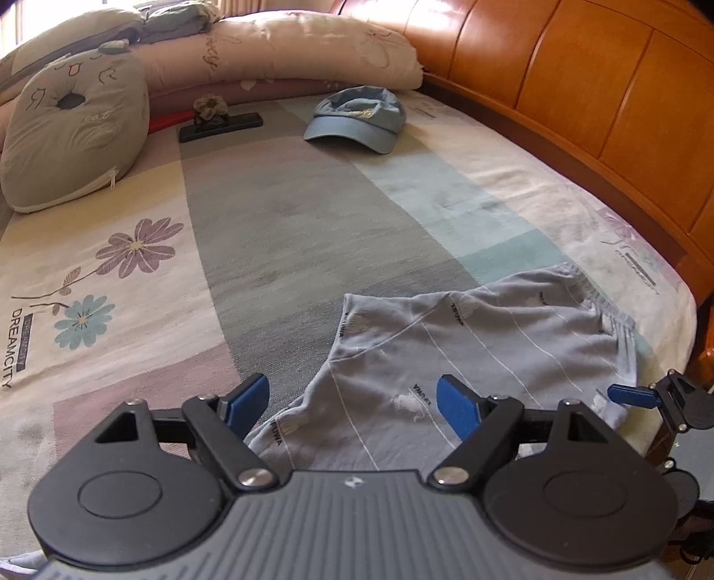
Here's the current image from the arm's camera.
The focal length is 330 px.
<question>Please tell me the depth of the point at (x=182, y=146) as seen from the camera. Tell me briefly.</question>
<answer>Looks like 47.9 centimetres.</answer>
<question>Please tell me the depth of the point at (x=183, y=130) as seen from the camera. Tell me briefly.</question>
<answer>Looks like 51.1 centimetres.</answer>
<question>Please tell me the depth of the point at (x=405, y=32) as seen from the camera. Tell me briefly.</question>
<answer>Looks like 86.6 centimetres.</answer>
